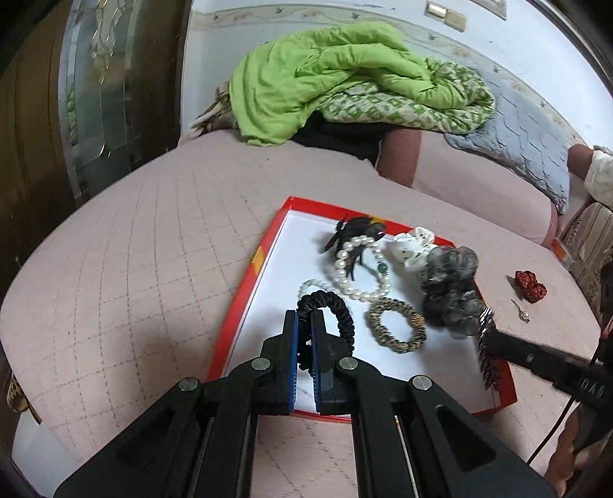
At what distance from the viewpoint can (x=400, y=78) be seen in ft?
1.636

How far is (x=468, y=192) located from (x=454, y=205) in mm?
65

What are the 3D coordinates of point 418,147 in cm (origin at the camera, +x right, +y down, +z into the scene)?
(32.2, -30.8, 55.8)

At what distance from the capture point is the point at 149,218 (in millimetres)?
281

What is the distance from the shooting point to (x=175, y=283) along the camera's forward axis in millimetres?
207

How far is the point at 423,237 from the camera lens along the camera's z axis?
0.300 m

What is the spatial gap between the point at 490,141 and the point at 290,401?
31.45 inches

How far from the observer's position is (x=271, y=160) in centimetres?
49.9

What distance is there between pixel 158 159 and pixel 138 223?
30.3 cm

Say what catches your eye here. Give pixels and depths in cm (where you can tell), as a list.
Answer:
- red-rimmed white tray (245, 299): 19.1 cm
- gold-brown bracelet (397, 326)
- pearl bracelet (358, 284)
- green blanket (326, 81): 52.1 cm
- white scrunchie (412, 245): 26.1 cm
- black hair clip (356, 230): 25.3 cm

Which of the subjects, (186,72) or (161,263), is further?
(186,72)

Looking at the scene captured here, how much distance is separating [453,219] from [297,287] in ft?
1.509

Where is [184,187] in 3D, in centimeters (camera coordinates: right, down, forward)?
(-21.1, -12.1, 36.2)

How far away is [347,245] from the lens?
227mm

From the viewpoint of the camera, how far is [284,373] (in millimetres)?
77

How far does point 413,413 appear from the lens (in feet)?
0.182

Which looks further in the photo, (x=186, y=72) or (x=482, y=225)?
(x=186, y=72)
